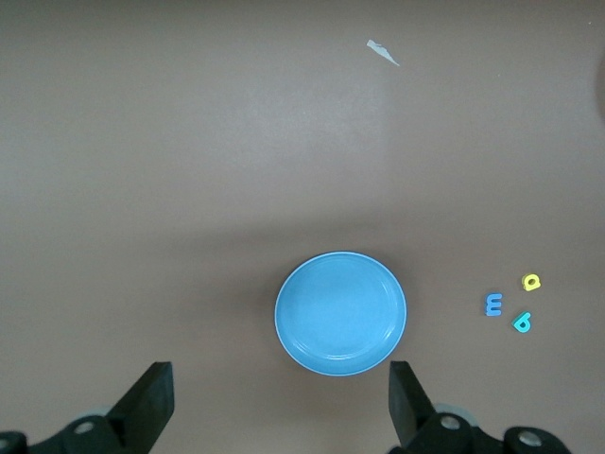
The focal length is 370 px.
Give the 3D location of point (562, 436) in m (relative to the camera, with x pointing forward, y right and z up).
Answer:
(0.626, 0.443, -0.353)

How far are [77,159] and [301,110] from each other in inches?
12.87

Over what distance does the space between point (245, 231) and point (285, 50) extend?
261 millimetres

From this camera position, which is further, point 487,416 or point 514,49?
point 487,416

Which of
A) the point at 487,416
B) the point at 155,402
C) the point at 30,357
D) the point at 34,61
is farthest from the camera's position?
the point at 487,416

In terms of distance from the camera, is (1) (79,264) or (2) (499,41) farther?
(1) (79,264)

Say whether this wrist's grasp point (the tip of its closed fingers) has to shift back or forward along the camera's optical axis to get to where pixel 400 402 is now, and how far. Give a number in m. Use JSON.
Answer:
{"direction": "back", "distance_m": 0.030}

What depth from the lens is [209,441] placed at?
603mm

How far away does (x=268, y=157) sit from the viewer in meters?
0.529

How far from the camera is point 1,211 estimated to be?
0.529 m

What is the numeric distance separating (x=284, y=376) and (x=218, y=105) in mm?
427

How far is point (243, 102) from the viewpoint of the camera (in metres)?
0.515

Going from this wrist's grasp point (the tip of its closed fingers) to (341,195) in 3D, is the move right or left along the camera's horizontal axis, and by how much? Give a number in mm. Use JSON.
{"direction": "right", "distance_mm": 64}

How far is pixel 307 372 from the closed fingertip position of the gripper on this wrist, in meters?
0.454

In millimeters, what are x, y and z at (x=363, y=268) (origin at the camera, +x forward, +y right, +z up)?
(554, 88, -56)

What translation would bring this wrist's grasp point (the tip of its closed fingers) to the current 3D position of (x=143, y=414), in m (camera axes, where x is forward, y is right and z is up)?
(-0.041, -0.045, 0.000)

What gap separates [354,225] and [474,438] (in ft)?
1.498

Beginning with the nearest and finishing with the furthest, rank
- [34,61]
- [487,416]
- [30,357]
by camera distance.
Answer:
[34,61]
[30,357]
[487,416]

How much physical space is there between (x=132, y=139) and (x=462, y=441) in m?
0.543

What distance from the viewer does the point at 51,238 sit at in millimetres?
538

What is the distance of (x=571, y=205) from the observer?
55.6 cm

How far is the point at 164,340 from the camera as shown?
57.1 cm

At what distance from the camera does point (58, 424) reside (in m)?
0.589

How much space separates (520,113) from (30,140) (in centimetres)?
70.4

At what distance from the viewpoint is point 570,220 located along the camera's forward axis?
1.838 ft

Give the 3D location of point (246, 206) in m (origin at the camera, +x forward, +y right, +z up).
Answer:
(0.540, -0.087, 0.036)
